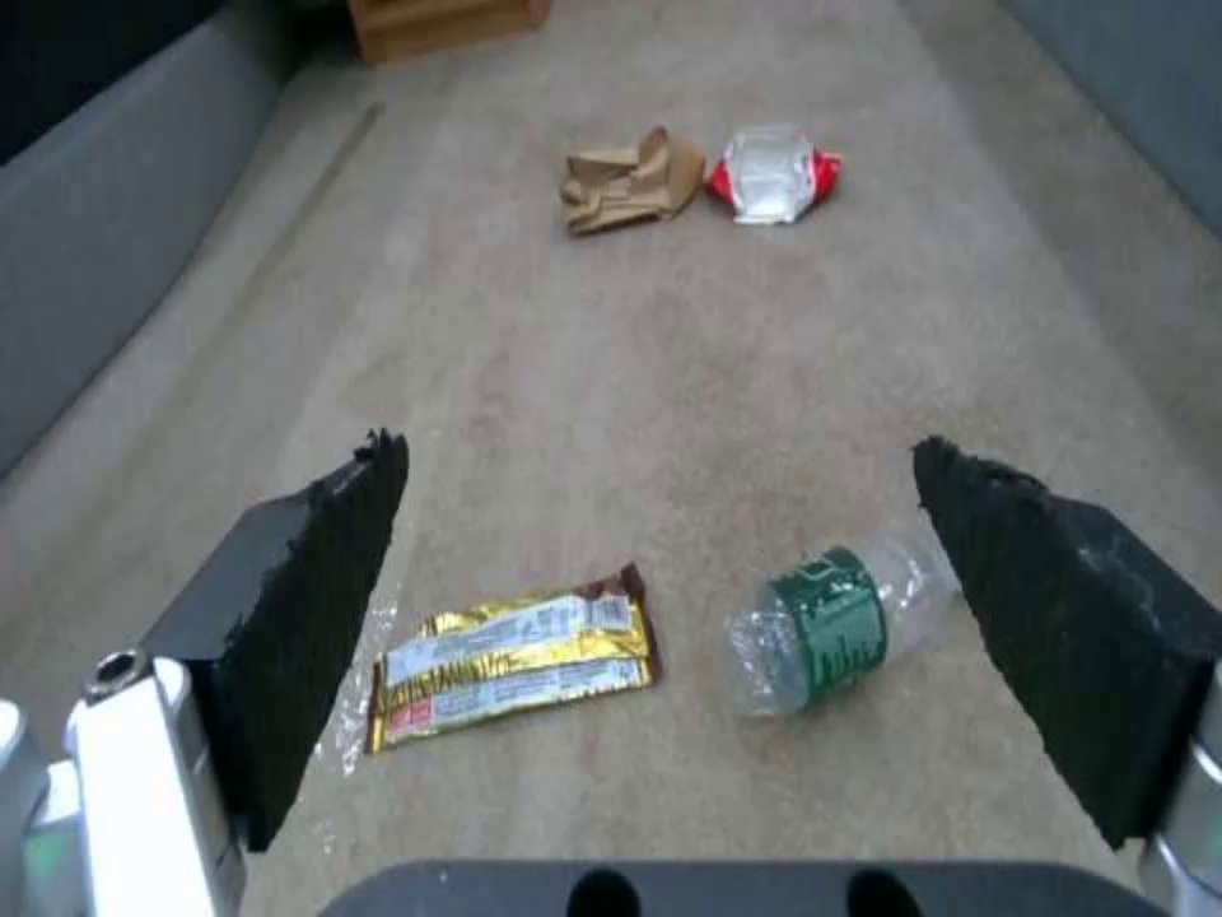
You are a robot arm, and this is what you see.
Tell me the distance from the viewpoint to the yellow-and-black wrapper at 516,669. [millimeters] Roughly 423 millimeters.
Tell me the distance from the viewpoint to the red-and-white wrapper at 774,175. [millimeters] Roughly 701 millimeters.
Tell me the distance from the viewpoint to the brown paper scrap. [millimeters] Roughly 739 millimeters.
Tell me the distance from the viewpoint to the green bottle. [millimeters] Roughly 346 millimeters.
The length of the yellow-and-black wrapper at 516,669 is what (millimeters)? Around 200 millimeters long.
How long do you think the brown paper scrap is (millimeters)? It's 182 millimeters long.
